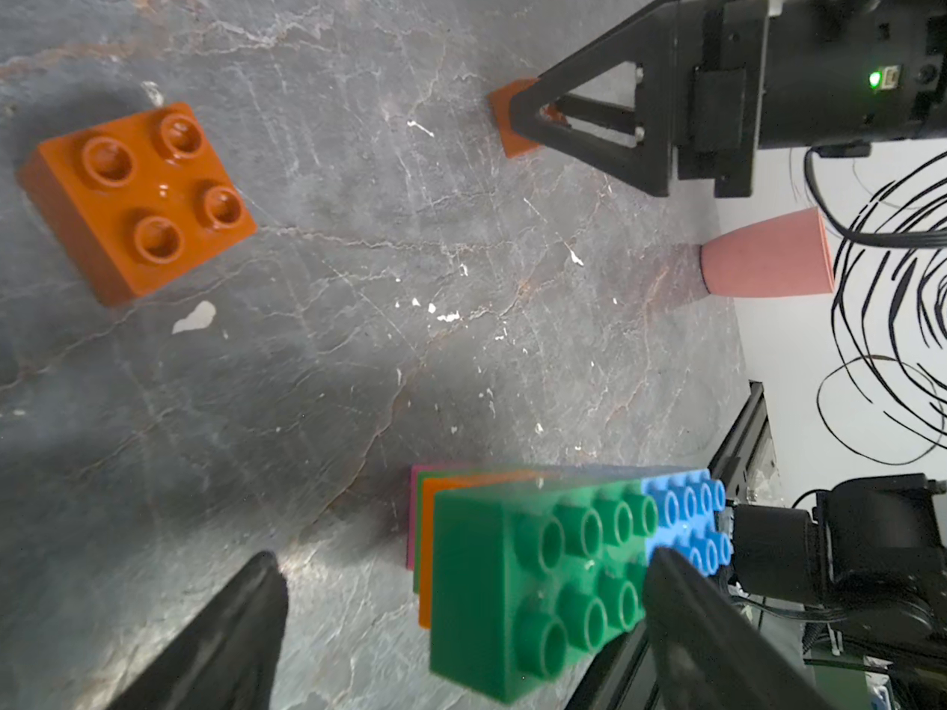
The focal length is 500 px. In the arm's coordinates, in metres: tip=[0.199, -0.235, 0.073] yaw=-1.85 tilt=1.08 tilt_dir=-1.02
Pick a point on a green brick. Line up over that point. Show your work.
Green brick: pixel (533, 588)
Where the gripper would land: (461, 565)
Error right in the image ≈ 0.010 m
Error up in the image ≈ -0.005 m
Image right, in the arm's axes = (cos(yaw), sin(yaw)) = (cos(-1.85), sin(-1.85)) = (-0.276, -0.961)
Image up, in the arm's axes = (-sin(yaw), cos(yaw)) = (0.961, -0.276)
Move = error right × image right + error up × image up = 0.010 × (-0.276, -0.961) + (-0.005) × (0.961, -0.276) = (-0.008, -0.008) m
Goal = tip + move = (0.199, -0.235) + (-0.008, -0.008) = (0.191, -0.243) m
Length of the move = √((-0.008)² + (-0.008)²) = 0.011 m
Already lined up (within 0.02 m)? 0.011 < 0.02, so yes
